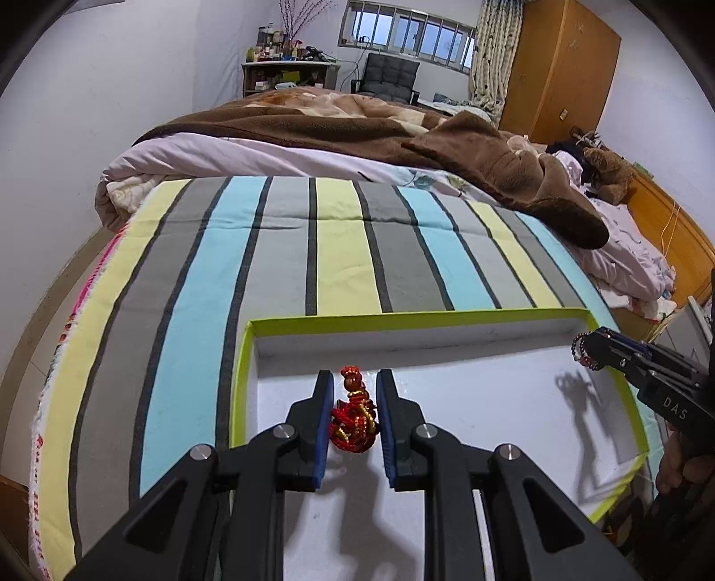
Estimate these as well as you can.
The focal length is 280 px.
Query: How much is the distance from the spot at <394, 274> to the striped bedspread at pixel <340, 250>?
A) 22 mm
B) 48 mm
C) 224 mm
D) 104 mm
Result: B) 48 mm
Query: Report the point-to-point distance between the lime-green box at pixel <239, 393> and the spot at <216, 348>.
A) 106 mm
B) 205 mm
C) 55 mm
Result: C) 55 mm
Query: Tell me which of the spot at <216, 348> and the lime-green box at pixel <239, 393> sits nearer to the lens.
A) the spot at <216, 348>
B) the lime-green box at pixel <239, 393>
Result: B) the lime-green box at pixel <239, 393>
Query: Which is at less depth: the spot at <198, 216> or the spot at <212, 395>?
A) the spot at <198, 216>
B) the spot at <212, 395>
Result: B) the spot at <212, 395>
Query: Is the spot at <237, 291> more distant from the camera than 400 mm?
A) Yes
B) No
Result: B) No
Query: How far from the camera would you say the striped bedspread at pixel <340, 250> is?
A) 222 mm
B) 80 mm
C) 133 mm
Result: A) 222 mm
